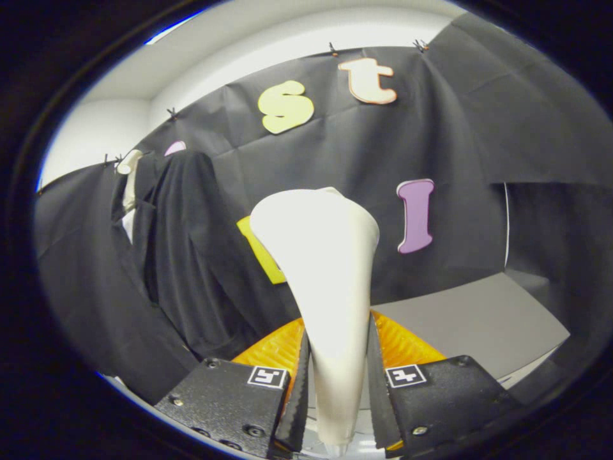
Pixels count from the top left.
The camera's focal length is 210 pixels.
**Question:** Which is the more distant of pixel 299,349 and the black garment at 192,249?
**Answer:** The black garment at 192,249.

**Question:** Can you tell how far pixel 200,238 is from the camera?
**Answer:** 318 millimeters.

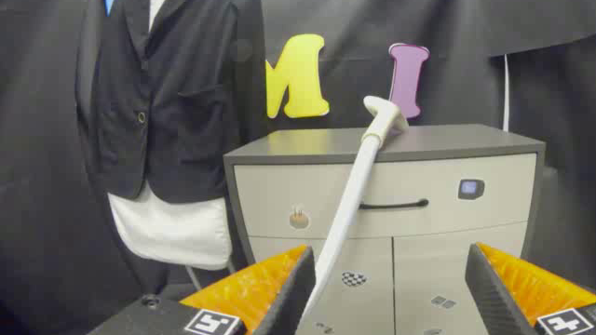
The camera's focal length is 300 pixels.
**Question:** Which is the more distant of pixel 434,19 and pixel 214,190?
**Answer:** Pixel 434,19.

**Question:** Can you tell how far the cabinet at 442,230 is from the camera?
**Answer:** 456 millimeters.

